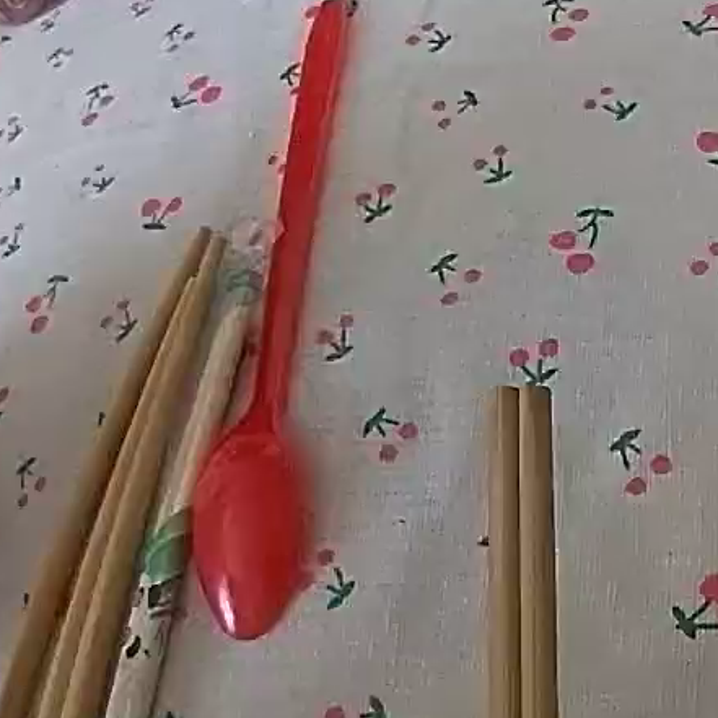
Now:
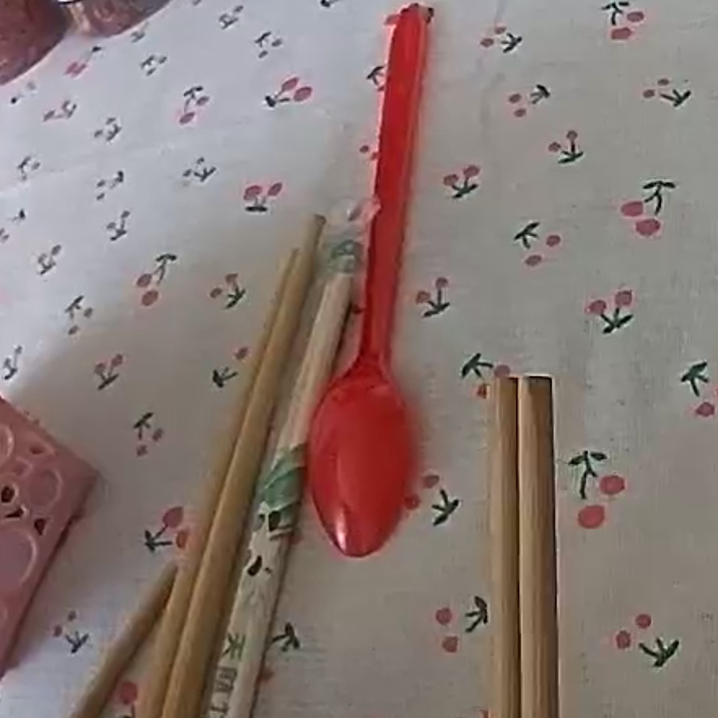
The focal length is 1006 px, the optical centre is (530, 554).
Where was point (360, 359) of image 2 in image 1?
[253, 410]
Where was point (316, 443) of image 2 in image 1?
[200, 509]
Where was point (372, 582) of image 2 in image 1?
[260, 669]
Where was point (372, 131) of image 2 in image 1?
[281, 140]
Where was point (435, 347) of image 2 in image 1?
[336, 398]
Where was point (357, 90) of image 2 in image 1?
[268, 92]
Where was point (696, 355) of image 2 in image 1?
[628, 420]
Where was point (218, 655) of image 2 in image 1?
out of view
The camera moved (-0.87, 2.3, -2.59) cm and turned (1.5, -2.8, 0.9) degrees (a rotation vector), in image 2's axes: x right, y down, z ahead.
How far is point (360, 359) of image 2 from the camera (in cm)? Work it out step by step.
Match in image 1: (253, 410)
Lens distortion: too large to triangulate
Depth by eye ≈ 24.2 cm
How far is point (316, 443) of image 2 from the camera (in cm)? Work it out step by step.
Match in image 1: (200, 509)
Lens distortion: too large to triangulate
Depth by eye ≈ 23.2 cm
